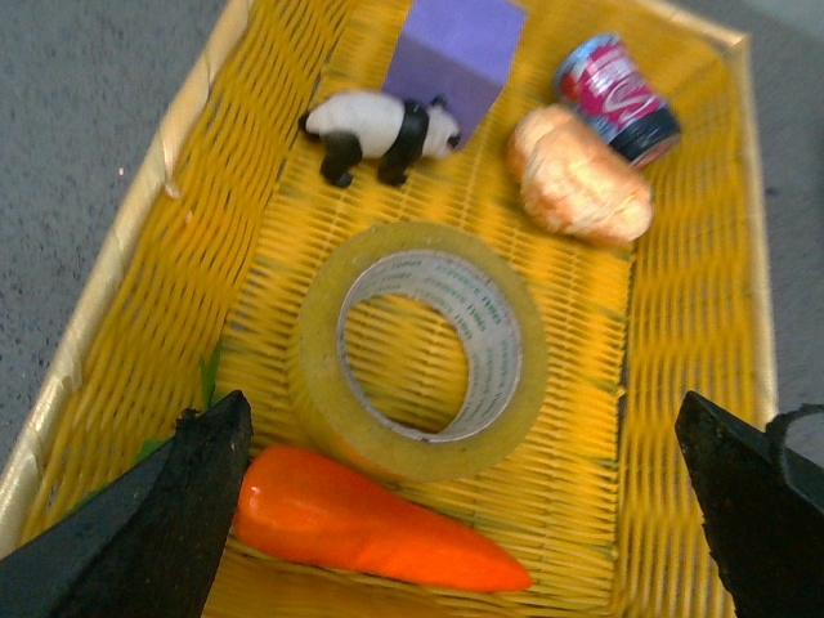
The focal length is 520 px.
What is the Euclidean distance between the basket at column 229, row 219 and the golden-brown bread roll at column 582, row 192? approximately 179 mm
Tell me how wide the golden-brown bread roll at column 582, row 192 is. approximately 55 mm
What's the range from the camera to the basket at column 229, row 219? approximately 236 mm
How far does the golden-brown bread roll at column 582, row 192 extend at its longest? approximately 92 mm
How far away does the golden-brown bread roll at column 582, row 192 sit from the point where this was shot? approximately 271 mm
